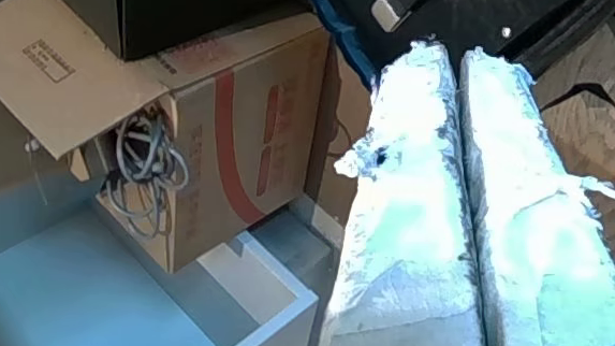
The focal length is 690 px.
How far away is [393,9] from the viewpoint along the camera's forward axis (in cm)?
55.0

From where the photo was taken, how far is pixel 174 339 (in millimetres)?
1279

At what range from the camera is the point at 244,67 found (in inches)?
29.91

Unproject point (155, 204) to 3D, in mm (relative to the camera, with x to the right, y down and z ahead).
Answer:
(-172, 35, 835)

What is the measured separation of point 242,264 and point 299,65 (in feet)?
1.107

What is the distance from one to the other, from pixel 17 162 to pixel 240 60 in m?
0.388

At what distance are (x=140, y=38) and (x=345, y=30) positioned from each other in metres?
0.222

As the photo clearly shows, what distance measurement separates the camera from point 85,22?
2.490 ft

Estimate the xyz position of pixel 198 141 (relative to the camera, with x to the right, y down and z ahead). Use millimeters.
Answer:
(-116, -36, 776)

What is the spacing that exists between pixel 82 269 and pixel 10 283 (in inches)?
4.57

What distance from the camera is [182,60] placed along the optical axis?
0.747 meters

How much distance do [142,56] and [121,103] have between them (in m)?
0.058

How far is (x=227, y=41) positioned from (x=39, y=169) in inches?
14.85

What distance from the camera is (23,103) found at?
2.307 feet

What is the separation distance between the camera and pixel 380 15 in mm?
565

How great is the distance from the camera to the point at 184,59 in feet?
2.450

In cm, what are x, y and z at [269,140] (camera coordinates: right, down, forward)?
(-4.5, -4.2, 88.9)

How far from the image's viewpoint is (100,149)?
2.679ft
